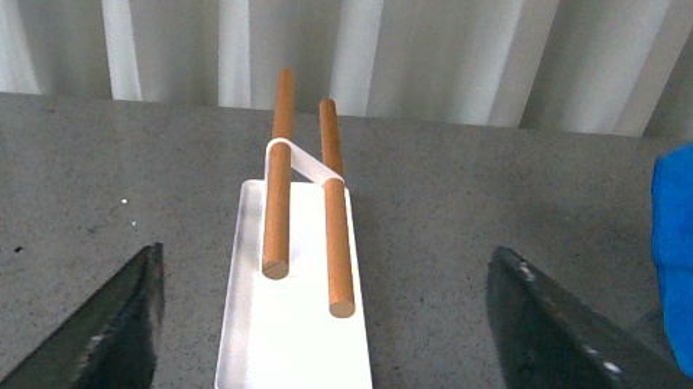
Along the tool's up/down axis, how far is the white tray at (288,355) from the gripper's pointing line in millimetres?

270 down

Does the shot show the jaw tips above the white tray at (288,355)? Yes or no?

Yes

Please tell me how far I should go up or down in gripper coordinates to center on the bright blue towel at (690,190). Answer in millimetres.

141 down

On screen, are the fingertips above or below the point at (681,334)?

Above

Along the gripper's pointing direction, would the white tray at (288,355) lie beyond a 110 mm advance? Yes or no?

Yes

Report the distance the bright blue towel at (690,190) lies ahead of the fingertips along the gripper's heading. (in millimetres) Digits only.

231

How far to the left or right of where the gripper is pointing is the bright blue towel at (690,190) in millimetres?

268 right

